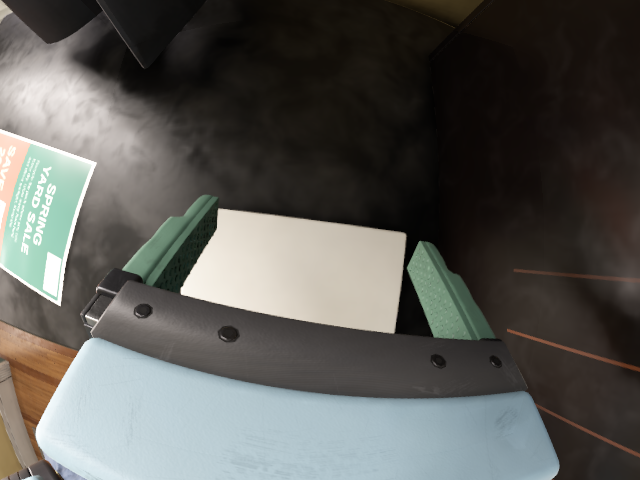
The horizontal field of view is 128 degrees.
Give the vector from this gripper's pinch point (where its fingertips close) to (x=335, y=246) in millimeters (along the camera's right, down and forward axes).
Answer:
(13, 8, 84)

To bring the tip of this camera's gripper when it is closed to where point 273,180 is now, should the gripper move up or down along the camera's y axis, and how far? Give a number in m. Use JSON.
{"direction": "up", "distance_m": 0.050}

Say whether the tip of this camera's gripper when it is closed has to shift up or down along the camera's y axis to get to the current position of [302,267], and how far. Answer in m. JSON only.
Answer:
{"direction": "down", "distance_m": 0.025}

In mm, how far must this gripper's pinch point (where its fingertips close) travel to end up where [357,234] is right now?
93

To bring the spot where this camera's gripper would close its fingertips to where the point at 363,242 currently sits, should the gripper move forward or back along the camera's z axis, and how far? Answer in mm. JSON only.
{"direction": "forward", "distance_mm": 89}

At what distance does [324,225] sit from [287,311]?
7.7 centimetres

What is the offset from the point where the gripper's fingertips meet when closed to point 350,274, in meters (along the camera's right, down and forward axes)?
(0.026, 0.032, 0.086)

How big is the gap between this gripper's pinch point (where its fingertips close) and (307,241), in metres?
0.080

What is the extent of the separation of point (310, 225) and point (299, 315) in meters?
0.075

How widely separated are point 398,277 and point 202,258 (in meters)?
0.168

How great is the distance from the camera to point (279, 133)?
0.248 metres

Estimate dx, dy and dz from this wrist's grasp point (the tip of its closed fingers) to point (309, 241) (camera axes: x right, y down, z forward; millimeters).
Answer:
(-8, 4, 79)

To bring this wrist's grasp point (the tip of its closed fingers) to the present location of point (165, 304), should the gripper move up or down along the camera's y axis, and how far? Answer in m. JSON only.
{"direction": "down", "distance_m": 0.018}

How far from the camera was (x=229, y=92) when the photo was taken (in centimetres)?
23.9

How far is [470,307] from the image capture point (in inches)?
4.21

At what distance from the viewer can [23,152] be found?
18.7cm

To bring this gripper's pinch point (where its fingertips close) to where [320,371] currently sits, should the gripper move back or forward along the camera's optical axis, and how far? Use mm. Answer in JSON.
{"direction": "back", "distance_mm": 98}

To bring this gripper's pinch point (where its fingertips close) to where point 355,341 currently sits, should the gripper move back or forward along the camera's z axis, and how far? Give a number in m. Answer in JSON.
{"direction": "back", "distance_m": 0.089}

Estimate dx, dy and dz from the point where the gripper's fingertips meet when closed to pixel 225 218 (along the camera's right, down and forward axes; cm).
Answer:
(-7.5, -1.4, 6.6)

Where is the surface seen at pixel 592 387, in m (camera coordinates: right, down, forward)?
(0.155, 0.084, 0.093)
